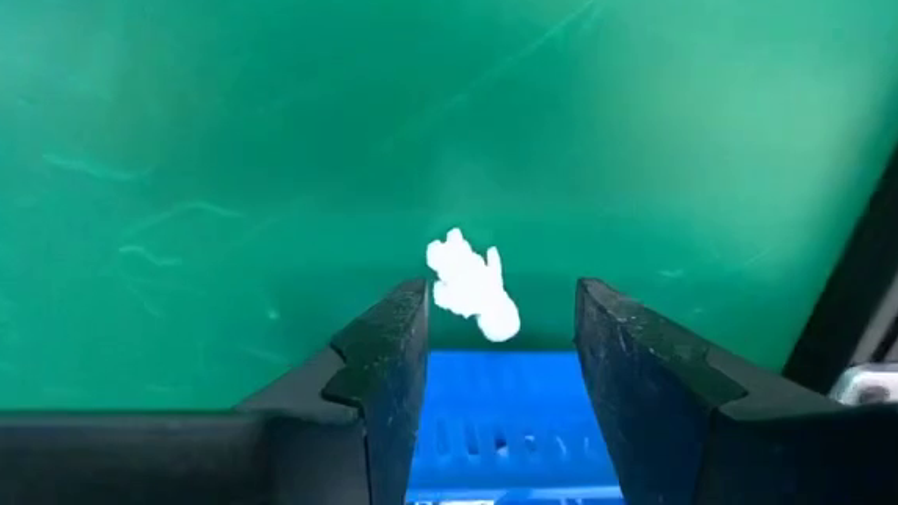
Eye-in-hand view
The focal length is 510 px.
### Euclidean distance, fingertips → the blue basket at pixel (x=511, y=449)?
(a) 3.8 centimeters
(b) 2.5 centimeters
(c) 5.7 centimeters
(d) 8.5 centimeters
a

